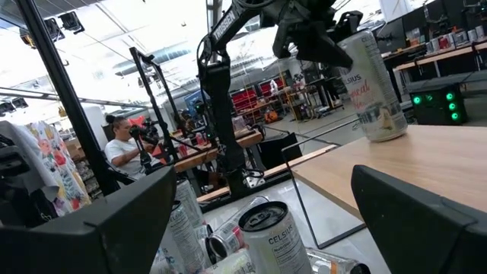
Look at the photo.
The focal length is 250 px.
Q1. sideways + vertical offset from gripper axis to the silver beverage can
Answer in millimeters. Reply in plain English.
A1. The gripper is lined up with the silver beverage can once it moves 173 mm to the right and 1 mm up.

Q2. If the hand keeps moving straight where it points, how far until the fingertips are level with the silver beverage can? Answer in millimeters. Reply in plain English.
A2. Only counting the approach direction, the silver beverage can is forward of the fingertip plane by 254 mm.

